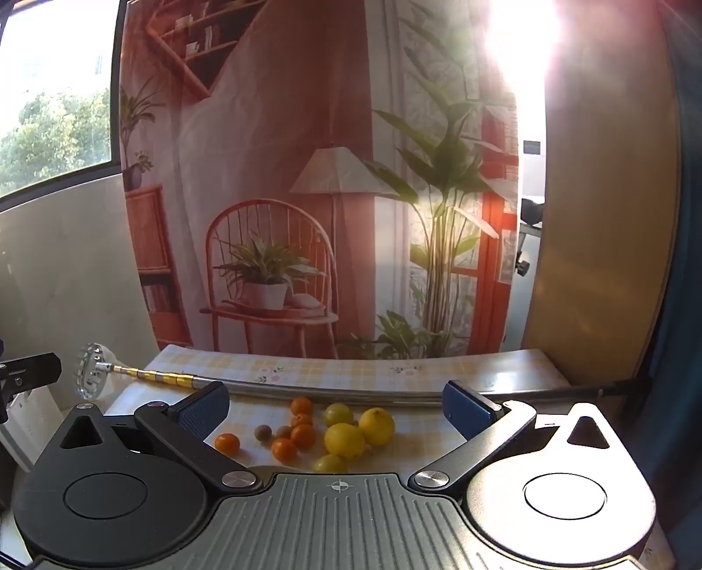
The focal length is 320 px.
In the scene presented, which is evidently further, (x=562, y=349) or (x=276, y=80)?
(x=276, y=80)

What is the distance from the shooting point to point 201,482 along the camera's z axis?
0.060 meters

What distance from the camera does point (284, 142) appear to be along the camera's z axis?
788 mm

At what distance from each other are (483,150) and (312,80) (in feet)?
1.544

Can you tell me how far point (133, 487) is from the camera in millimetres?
49

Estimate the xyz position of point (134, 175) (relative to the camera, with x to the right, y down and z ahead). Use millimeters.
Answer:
(-689, -452, 909)

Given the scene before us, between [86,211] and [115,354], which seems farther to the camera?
[115,354]

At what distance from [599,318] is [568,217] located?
0.723 feet

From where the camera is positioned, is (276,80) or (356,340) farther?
(356,340)

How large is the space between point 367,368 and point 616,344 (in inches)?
21.47

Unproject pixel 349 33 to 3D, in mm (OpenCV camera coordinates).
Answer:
(36, -703, 630)

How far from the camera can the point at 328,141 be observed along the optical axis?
0.767 metres

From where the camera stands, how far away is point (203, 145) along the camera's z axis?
0.830 meters

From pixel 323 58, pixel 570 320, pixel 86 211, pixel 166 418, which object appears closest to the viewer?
pixel 166 418

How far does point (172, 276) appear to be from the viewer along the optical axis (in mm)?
1033

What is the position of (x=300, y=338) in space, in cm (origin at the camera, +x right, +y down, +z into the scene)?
(-11.1, 9.5, 102.8)

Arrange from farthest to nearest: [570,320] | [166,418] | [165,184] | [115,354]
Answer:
1. [115,354]
2. [165,184]
3. [570,320]
4. [166,418]

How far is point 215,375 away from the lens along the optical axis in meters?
0.655

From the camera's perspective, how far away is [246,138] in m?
0.800

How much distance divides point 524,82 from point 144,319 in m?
1.657

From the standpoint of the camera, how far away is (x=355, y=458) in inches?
16.94

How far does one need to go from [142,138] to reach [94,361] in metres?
0.722

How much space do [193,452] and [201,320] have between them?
3.626ft
